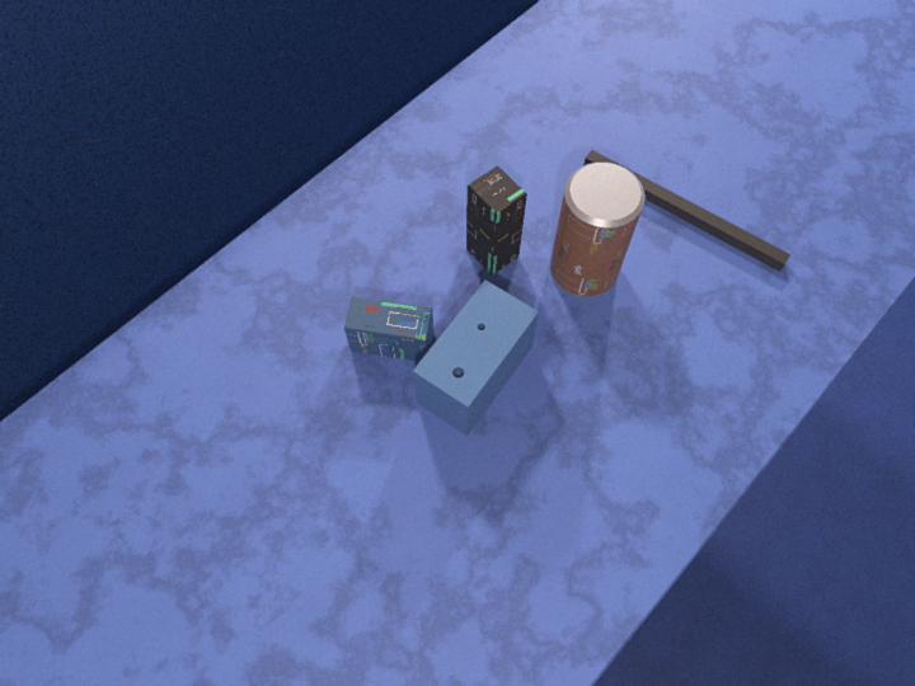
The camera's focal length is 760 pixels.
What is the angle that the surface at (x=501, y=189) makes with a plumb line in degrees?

90

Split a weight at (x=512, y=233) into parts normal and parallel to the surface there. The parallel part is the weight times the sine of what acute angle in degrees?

90

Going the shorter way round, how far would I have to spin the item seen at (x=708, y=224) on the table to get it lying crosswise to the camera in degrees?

36

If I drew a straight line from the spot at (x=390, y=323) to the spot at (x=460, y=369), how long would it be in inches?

3

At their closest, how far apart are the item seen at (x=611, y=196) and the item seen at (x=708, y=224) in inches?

3

